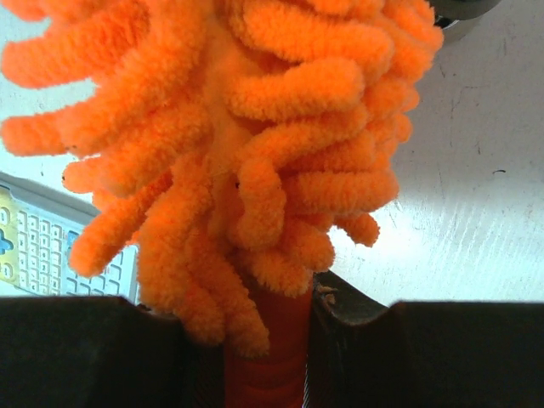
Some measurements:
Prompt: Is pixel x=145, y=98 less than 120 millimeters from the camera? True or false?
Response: true

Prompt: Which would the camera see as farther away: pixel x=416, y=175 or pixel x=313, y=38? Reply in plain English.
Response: Out of pixel x=416, y=175 and pixel x=313, y=38, the one further from the camera is pixel x=416, y=175.

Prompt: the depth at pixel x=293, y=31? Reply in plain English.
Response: By my estimate, pixel x=293, y=31 is 62 millimeters from the camera.

